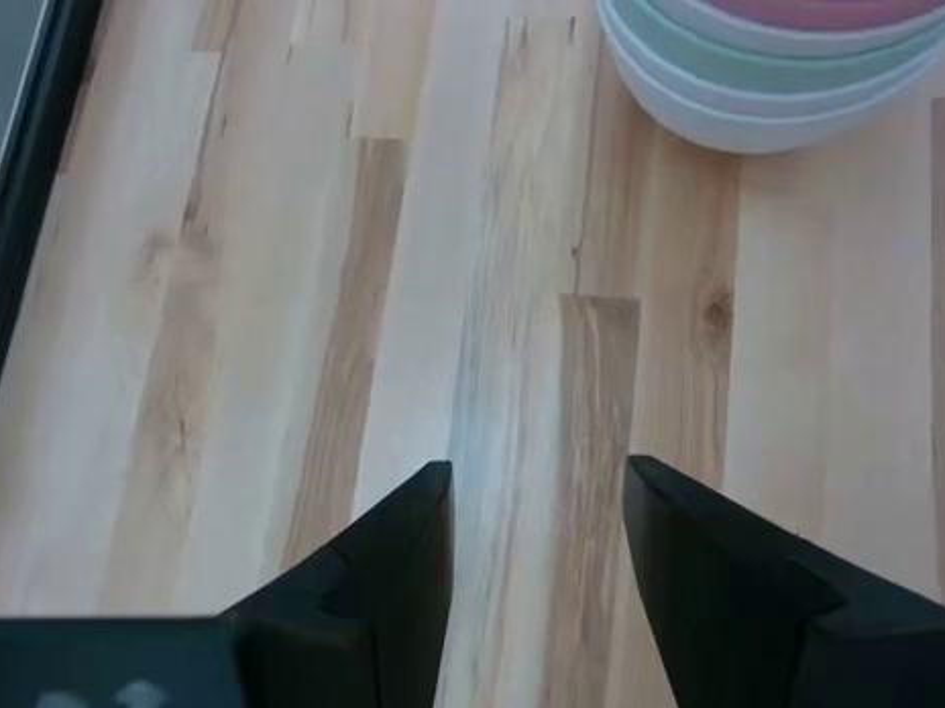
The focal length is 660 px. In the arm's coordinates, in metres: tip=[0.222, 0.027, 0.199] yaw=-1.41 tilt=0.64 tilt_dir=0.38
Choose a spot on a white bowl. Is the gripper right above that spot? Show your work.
White bowl: pixel (728, 100)
Spot straight below the gripper: (569, 533)
Gap right in the picture ≈ 0.071 m
Gap up in the picture ≈ 0.161 m
Picture right, in the arm's axes = (cos(yaw), sin(yaw)) = (cos(-1.41), sin(-1.41)) = (0.160, -0.987)
Picture up, in the arm's axes = (-sin(yaw), cos(yaw)) = (0.987, 0.160)
Move = gap right * picture right + gap up * picture up = 0.071 * (0.160, -0.987) + 0.161 * (0.987, 0.160) = (0.170, -0.044) m
Goal = tip + move = (0.222, 0.027) + (0.170, -0.044) = (0.392, -0.017) m
Length of the move = sqrt(0.170^2 + (-0.044)^2) = 0.176 m
Lined up (within 0.02 m)? 0.176 >= 0.02, so no
